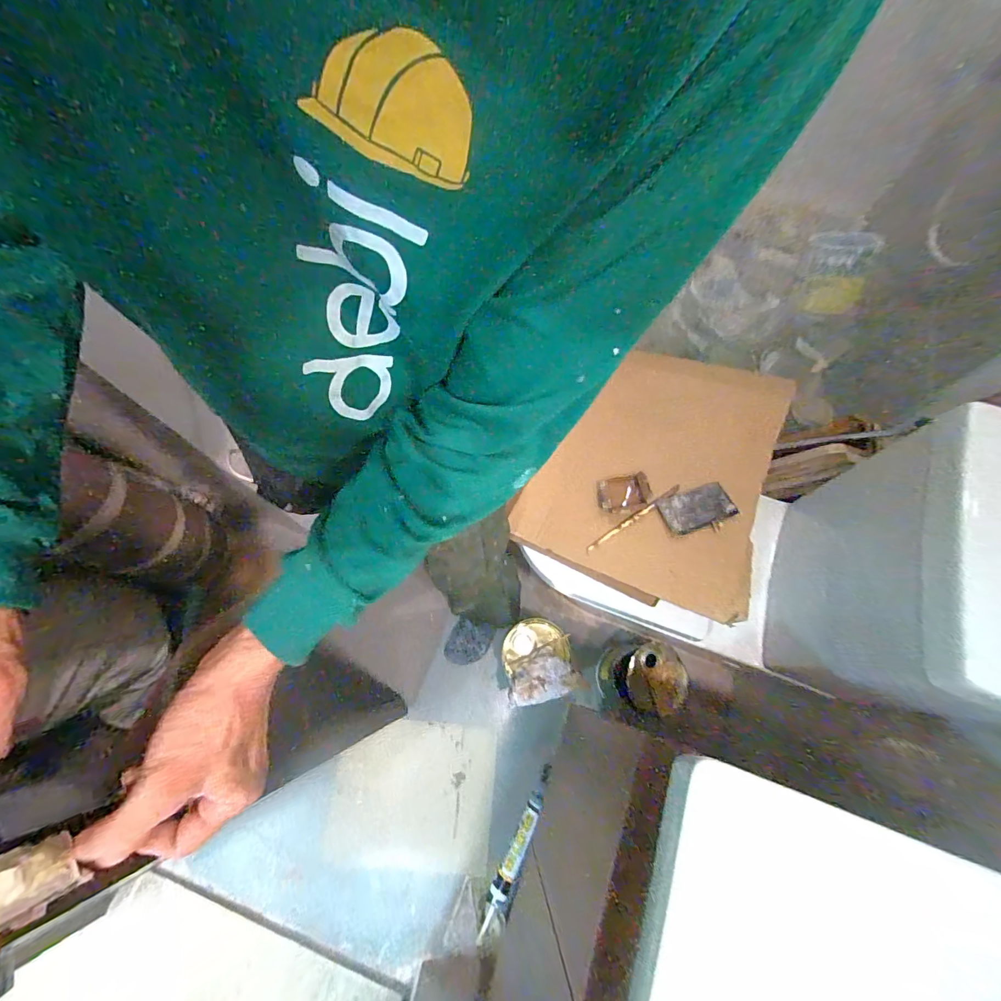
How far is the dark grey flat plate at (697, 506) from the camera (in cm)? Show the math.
Opposite edges: (662, 520), (730, 498)
True size ≈ 13.0 cm
Apparent size = sqrt((730 - 662)^2 + (520 - 498)^2) = 71 px
Focal length ≈ 430 px
Distance from the camera = focal length * true size / apparent size = 430 * 13.0 / 71 = 78.7 cm
